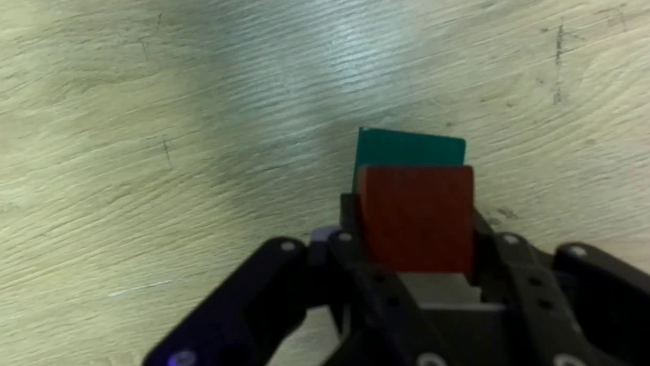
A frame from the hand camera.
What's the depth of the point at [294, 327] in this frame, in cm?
~12.1 centimeters.
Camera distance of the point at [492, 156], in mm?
~225 millimeters.
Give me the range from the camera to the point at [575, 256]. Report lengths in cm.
~11.6 centimeters.
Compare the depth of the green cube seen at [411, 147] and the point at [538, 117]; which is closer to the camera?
The green cube seen at [411, 147].
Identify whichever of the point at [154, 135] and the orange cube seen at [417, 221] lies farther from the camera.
The point at [154, 135].
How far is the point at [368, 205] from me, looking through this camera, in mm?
~143 millimeters.
